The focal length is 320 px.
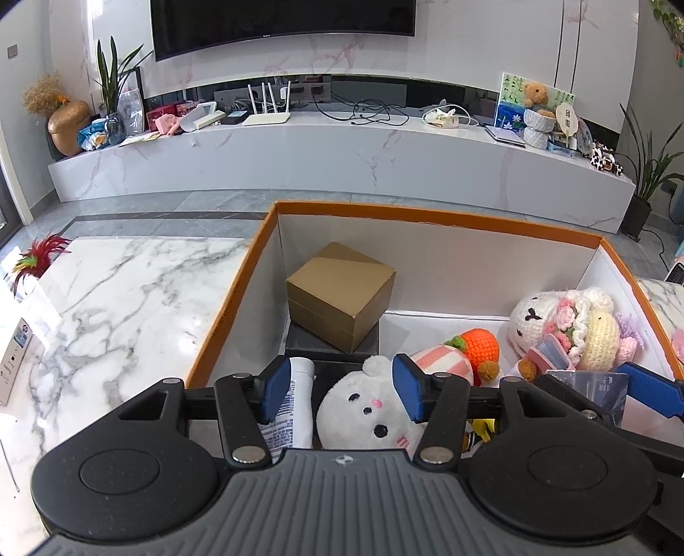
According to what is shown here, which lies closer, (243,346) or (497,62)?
(243,346)

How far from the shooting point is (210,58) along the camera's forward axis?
114.2 centimetres

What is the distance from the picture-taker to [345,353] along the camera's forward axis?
228mm

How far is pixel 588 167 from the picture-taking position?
1051mm

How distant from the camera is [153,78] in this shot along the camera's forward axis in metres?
1.199

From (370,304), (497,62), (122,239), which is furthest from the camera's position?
(497,62)

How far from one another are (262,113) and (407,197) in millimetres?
756

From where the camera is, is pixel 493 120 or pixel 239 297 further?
pixel 493 120

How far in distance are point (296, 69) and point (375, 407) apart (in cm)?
147.0

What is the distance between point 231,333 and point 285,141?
47.67 inches

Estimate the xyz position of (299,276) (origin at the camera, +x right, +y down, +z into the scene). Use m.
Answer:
(-0.031, -0.006, 0.222)

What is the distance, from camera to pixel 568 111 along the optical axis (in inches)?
40.84

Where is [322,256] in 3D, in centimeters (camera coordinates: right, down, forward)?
(-1.5, -2.2, 23.9)

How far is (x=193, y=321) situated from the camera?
29.8 cm

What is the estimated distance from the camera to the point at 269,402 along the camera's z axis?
101mm

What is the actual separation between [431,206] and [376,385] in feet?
4.000

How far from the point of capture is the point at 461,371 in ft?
0.626

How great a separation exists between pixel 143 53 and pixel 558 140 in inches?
81.87

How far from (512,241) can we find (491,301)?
6.8cm

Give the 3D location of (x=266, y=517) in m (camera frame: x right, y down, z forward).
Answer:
(-0.013, 0.039, 0.043)

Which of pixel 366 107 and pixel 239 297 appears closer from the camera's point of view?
pixel 239 297

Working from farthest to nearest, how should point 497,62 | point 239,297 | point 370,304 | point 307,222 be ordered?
point 497,62
point 307,222
point 370,304
point 239,297

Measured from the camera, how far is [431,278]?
26.7 cm
